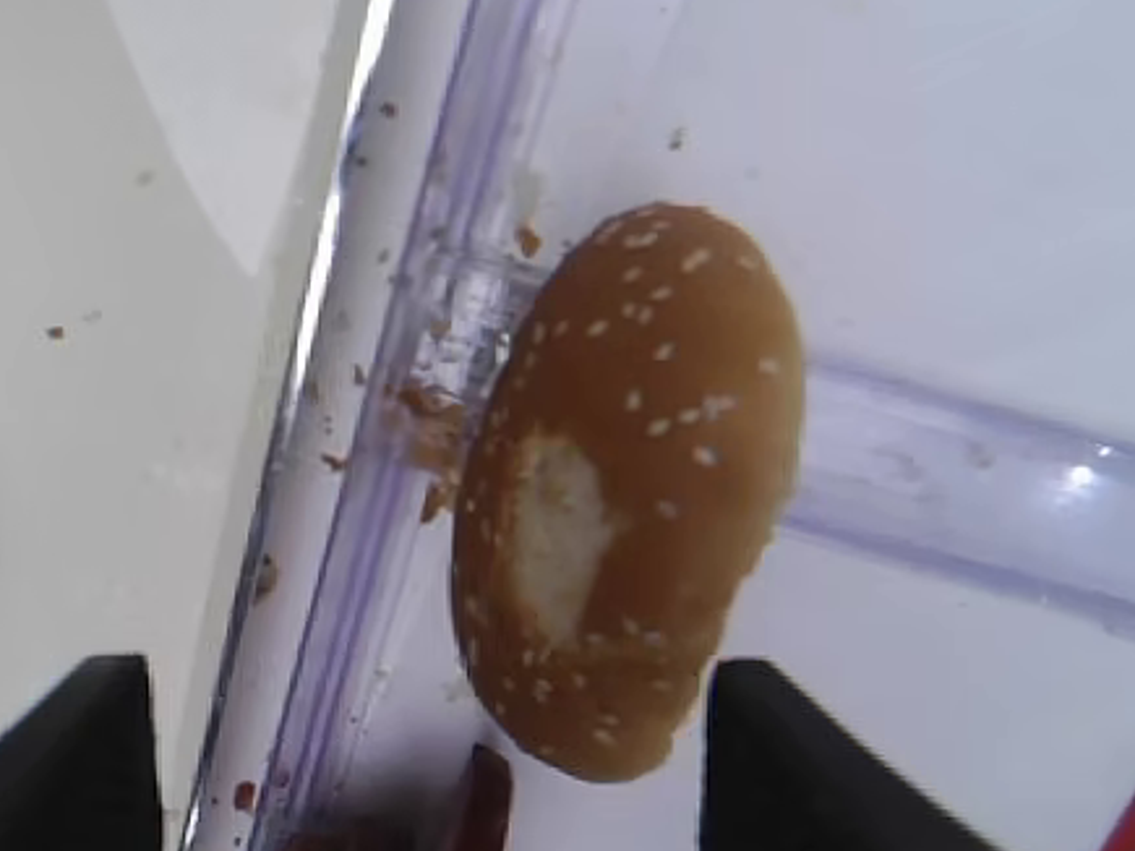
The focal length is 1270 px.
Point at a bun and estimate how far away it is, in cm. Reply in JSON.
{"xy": [630, 471], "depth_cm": 15.8}
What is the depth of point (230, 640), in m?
0.261
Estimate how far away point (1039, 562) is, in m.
0.236
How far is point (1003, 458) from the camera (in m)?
0.229
